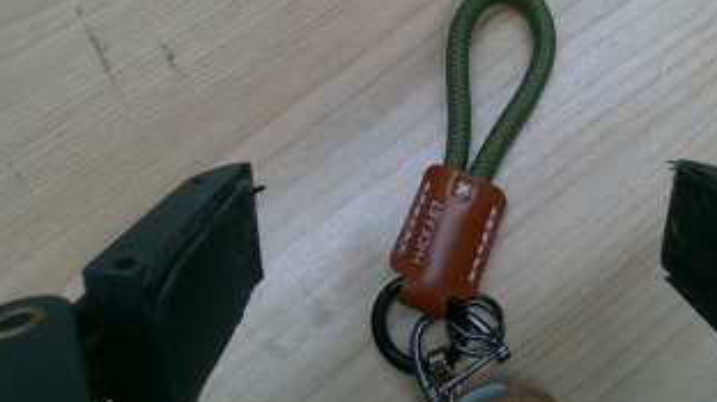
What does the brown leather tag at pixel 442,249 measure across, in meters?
0.023
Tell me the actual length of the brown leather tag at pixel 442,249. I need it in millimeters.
39
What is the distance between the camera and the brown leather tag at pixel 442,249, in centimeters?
13.6
